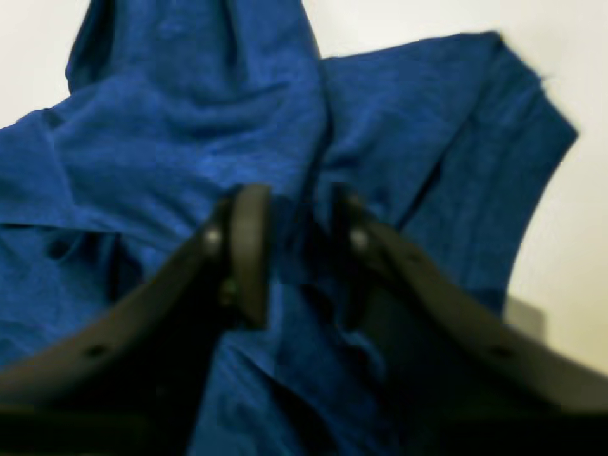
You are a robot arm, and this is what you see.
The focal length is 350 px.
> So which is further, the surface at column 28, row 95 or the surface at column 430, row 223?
the surface at column 28, row 95
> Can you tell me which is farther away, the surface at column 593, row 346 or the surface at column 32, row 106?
the surface at column 32, row 106
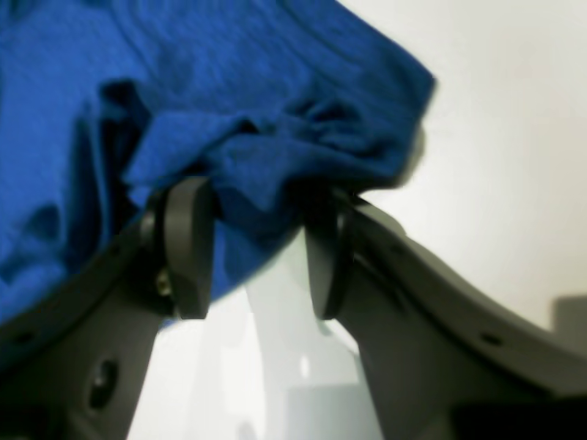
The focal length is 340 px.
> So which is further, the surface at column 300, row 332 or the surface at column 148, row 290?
the surface at column 300, row 332
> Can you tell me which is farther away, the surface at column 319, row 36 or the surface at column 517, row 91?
the surface at column 319, row 36
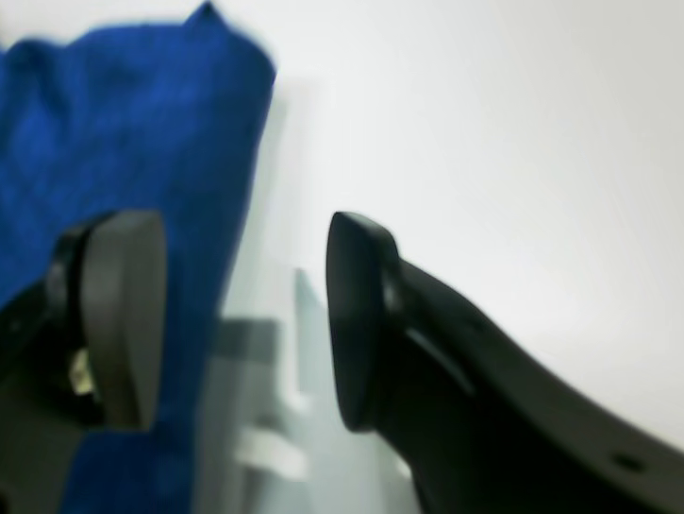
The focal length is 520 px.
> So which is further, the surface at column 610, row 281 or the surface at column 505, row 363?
the surface at column 610, row 281
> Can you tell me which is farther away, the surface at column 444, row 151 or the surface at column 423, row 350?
the surface at column 444, row 151
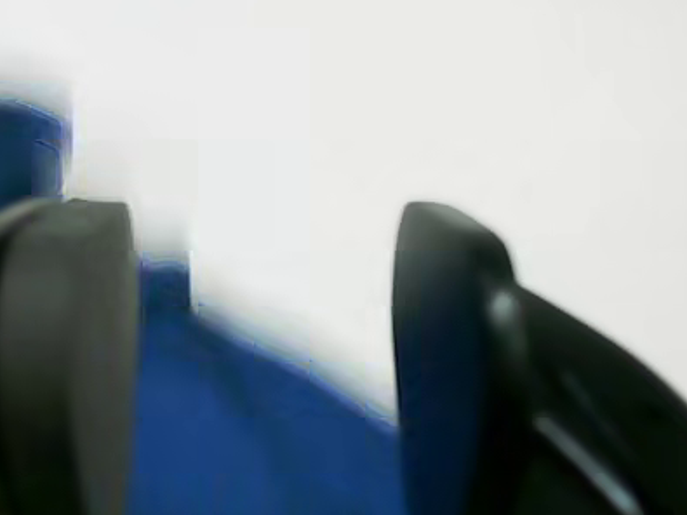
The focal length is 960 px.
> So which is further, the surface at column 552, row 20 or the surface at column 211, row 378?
the surface at column 552, row 20
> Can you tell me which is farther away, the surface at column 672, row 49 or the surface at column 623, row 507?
the surface at column 672, row 49
